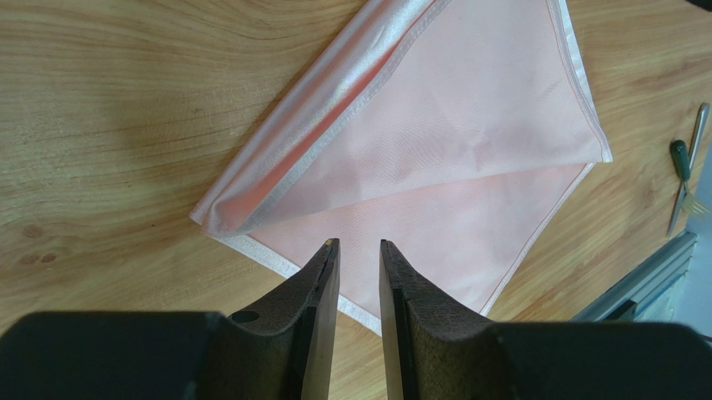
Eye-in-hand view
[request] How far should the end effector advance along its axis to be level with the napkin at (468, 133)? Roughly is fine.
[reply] 10 centimeters more.
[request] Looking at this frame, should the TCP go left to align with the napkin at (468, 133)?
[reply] No
